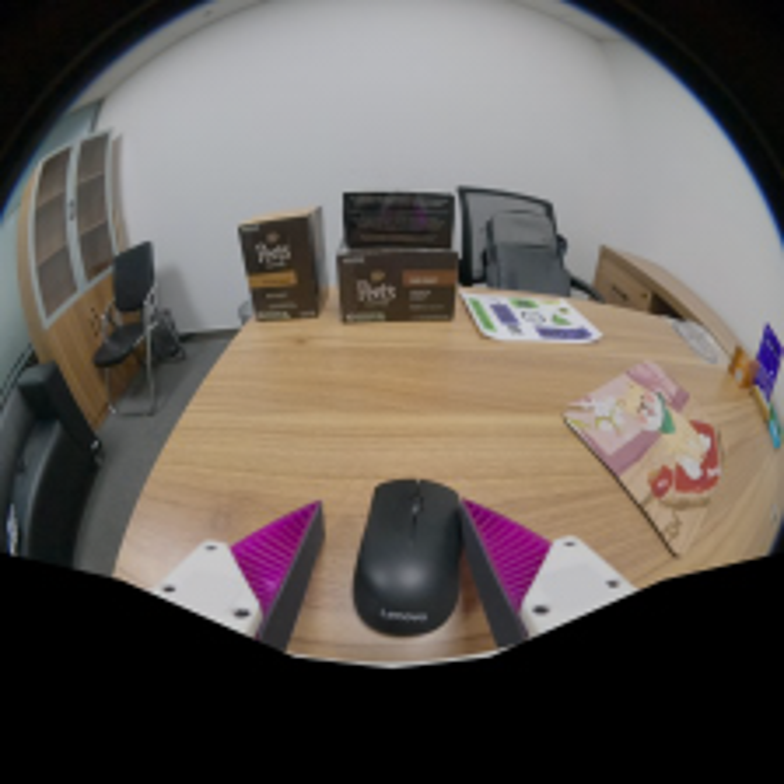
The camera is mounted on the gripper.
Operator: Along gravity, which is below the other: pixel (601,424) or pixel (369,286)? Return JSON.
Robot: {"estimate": "pixel (601,424)"}
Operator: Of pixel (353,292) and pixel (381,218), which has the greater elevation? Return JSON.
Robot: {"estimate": "pixel (381,218)"}
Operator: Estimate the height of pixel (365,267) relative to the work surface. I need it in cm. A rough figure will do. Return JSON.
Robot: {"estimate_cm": 8}
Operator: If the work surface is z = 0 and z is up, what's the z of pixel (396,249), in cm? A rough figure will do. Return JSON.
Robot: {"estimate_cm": 10}
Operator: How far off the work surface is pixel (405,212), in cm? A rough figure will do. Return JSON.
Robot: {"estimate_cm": 14}
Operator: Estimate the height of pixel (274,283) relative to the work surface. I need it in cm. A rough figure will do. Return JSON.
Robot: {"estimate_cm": 6}
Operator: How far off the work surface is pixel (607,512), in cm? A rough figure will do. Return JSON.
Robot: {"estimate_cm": 0}
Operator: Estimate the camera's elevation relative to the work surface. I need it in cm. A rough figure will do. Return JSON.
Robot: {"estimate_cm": 19}
